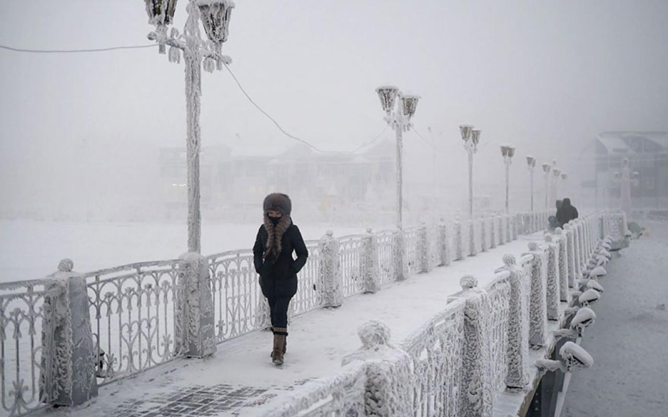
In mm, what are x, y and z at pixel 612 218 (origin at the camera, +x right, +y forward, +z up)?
(16893, 34500, -616)

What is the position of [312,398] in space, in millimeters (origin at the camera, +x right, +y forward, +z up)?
(-81, 2174, -726)

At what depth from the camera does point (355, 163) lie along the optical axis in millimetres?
63656

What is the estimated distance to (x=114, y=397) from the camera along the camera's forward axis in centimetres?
575

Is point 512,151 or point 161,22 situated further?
point 512,151

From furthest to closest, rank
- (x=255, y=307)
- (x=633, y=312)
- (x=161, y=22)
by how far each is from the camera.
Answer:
(x=633, y=312), (x=255, y=307), (x=161, y=22)

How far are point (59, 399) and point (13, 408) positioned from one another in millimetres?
449

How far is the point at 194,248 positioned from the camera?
305 inches

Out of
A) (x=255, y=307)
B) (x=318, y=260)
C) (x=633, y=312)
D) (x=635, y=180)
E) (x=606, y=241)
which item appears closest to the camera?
(x=255, y=307)

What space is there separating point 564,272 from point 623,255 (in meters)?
29.6

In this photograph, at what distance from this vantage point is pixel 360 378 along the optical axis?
102 inches

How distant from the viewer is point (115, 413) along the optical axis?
17.2 feet

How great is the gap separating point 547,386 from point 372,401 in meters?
6.73

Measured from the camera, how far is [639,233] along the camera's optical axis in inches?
1842

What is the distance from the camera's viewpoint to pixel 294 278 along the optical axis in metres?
7.14

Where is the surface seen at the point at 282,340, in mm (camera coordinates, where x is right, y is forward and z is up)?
(-629, 6973, -1619)

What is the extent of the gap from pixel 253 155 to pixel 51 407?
216 feet

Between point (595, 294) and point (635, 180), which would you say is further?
point (635, 180)

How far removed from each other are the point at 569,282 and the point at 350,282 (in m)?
5.34

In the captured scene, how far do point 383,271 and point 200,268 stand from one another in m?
7.42

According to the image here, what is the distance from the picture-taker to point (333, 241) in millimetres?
10922

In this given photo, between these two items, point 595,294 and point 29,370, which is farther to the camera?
point 595,294

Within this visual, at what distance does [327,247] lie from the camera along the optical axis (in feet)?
35.5
